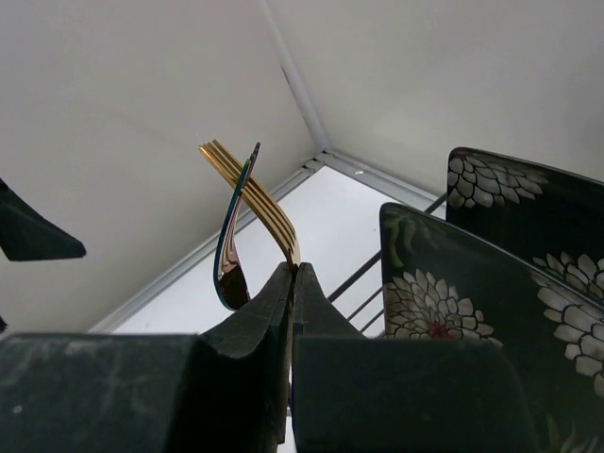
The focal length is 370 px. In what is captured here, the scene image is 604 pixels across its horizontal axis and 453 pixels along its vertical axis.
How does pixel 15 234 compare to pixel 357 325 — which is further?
pixel 357 325

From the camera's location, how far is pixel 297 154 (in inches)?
33.32

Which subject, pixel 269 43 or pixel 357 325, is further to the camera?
pixel 269 43

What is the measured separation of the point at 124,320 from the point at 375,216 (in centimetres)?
49.1

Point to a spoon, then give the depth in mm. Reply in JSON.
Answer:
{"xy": [229, 259], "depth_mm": 144}

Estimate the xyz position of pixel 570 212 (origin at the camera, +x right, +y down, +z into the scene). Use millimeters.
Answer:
(191, -8, 269)

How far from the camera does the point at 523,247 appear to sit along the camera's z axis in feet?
1.068

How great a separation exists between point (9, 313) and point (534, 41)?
86.6 centimetres

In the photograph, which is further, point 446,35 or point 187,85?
point 187,85

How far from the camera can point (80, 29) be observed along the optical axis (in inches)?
21.59

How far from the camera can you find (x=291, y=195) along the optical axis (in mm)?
754

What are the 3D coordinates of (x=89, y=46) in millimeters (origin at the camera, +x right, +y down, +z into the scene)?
(-340, -272, 562)

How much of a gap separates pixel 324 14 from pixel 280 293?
0.561 metres

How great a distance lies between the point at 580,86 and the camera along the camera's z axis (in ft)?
1.077

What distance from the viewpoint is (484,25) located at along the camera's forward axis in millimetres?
364

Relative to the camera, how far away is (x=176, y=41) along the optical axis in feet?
2.045

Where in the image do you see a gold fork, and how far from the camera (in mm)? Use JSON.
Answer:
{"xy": [258, 193], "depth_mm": 133}

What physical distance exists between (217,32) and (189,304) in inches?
18.95

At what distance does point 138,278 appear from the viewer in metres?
0.754
